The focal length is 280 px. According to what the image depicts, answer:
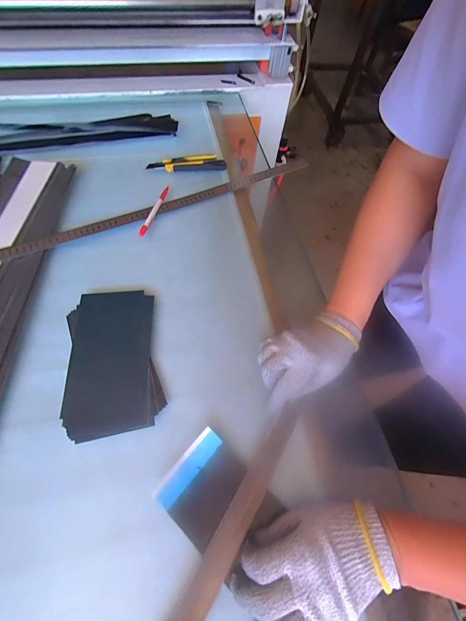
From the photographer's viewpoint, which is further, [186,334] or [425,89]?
[186,334]

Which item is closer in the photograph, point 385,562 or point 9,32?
point 385,562

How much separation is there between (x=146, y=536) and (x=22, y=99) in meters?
0.99

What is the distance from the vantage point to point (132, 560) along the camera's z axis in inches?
12.31

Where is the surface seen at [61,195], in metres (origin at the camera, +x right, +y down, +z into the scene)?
(-0.325, -0.220, 0.510)

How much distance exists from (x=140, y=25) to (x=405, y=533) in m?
1.05

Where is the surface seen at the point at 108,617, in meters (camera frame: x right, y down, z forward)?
(-0.126, 0.308, 0.292)

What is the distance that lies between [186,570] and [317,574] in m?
0.13

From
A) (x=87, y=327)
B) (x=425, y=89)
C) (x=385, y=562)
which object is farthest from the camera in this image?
(x=87, y=327)

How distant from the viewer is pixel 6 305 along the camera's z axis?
408 millimetres

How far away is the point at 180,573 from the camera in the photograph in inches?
11.53

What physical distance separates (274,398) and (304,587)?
0.16m

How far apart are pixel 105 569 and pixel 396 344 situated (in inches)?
24.79

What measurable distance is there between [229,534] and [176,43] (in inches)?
39.13

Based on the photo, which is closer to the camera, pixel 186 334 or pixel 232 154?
pixel 186 334

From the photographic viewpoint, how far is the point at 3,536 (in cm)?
30.8

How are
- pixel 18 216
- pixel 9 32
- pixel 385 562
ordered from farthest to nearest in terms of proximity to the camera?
pixel 9 32, pixel 18 216, pixel 385 562

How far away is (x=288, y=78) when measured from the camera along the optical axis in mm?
795

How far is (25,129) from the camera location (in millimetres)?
622

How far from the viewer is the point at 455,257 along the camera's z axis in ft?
0.77

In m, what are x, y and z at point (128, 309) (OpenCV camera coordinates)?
(-0.158, -0.003, 0.416)

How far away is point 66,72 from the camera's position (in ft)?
2.37

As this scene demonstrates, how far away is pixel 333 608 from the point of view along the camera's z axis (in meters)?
0.25
